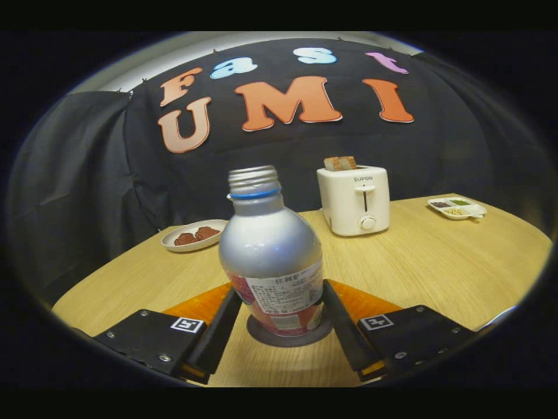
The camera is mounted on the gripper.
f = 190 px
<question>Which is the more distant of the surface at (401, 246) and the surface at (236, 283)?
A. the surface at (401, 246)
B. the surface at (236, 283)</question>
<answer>A.</answer>
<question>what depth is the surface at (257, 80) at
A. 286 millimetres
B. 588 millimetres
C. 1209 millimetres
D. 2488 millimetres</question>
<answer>B.</answer>
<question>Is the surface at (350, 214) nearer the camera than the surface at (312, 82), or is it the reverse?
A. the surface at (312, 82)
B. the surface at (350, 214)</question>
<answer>B.</answer>
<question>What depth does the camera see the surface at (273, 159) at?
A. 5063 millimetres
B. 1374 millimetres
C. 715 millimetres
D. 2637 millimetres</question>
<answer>C.</answer>
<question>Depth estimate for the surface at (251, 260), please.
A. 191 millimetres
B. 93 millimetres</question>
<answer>B.</answer>
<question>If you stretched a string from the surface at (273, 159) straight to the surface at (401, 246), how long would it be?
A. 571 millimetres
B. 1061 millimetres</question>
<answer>A.</answer>
